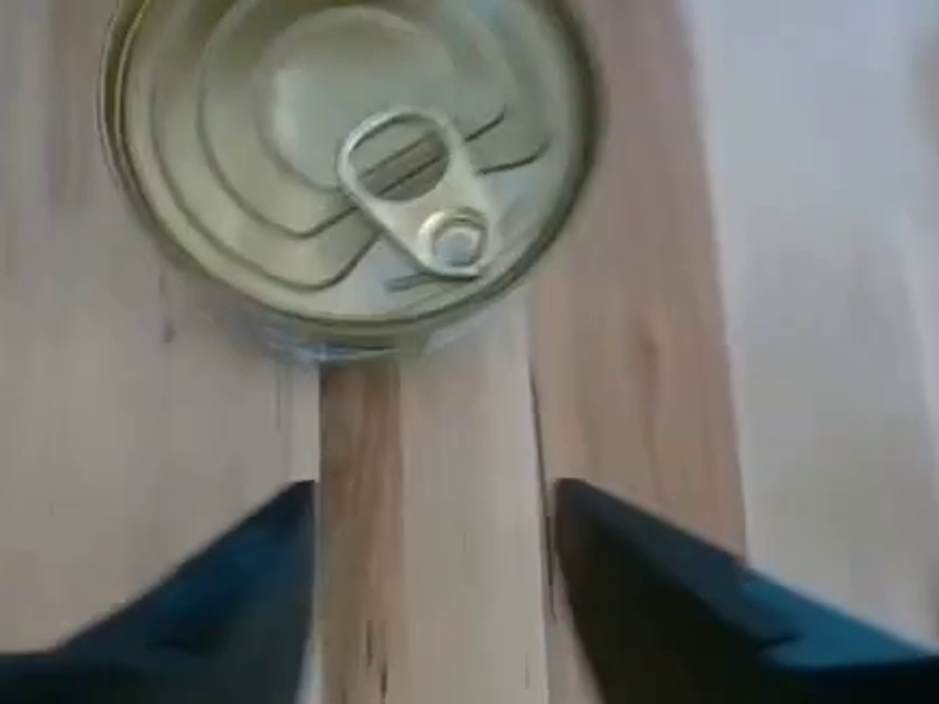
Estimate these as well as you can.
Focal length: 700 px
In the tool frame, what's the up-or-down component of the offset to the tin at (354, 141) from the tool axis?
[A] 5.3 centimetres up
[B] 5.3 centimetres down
A
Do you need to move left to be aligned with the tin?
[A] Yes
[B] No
A
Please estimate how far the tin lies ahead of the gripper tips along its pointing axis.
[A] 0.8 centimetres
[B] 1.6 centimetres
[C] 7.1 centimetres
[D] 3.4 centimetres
C
